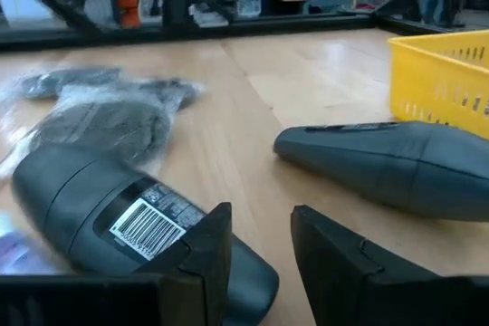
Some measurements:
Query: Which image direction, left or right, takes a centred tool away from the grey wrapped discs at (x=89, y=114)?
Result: right
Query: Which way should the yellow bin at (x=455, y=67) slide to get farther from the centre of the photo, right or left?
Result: right
